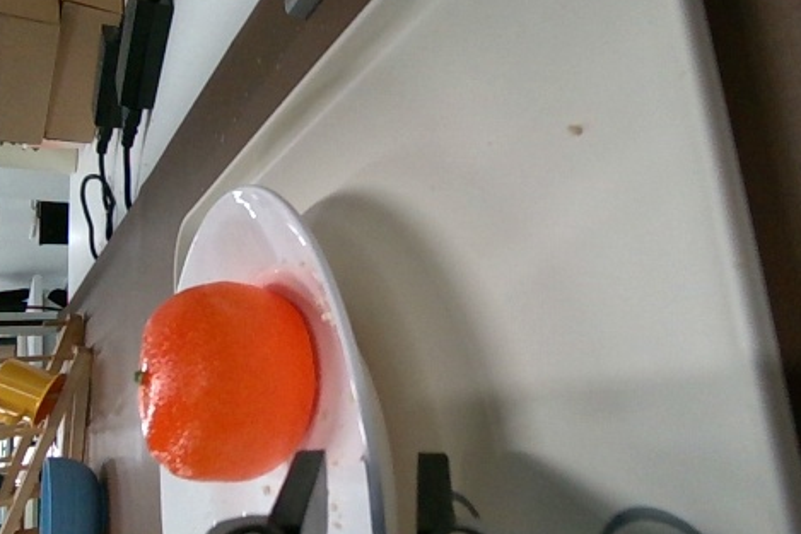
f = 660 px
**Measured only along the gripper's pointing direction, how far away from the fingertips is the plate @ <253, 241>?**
about 10.1 cm

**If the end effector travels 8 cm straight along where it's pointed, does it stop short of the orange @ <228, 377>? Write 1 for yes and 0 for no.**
0

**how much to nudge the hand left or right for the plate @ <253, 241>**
left by 5.2 cm

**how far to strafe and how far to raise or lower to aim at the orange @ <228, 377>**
left by 5.1 cm, up by 1.2 cm

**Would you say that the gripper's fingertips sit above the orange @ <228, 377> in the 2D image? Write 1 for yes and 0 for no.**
0

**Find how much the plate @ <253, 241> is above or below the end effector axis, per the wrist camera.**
up by 5.3 cm

